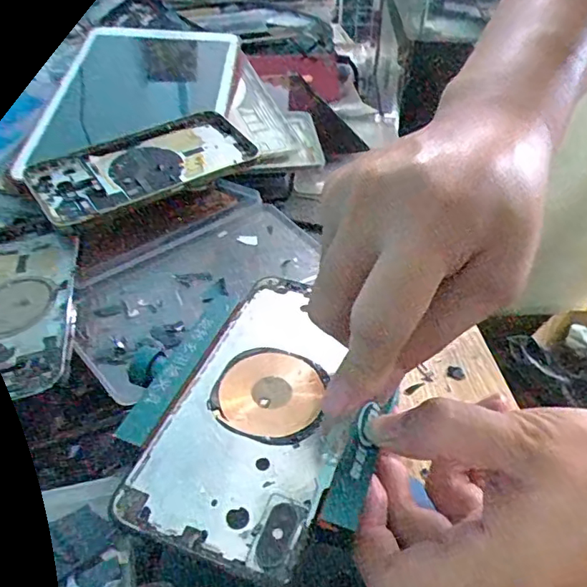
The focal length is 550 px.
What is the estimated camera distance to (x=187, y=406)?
24.3 cm

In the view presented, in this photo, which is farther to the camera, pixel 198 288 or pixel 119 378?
pixel 198 288

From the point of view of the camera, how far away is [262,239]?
1.299 feet

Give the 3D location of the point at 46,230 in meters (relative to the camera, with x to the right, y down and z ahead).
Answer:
(-0.166, -0.043, 0.368)

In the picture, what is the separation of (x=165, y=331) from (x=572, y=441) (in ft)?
0.715

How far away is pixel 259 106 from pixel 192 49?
4.11 inches

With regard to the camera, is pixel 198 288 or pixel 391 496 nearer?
pixel 391 496

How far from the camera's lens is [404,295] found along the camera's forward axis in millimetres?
197

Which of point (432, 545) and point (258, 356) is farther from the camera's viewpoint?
point (258, 356)

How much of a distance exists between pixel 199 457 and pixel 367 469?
0.069 meters

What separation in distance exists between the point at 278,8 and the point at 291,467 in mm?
892

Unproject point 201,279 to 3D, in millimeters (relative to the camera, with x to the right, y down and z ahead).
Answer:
(-61, -9, 363)

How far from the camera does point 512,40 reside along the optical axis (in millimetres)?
300

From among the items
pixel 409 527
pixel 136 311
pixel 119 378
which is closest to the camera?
pixel 409 527

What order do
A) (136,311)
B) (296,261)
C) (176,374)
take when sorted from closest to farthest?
1. (176,374)
2. (136,311)
3. (296,261)

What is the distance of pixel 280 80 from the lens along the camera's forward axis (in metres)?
0.610

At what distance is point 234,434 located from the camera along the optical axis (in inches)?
9.14

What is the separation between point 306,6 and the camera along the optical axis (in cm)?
97.0

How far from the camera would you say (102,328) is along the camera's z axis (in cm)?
32.2

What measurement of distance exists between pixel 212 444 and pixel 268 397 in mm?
33

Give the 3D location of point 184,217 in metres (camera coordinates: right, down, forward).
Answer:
(-0.077, -0.053, 0.385)

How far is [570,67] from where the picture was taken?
0.271 metres

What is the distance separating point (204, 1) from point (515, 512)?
0.955 meters
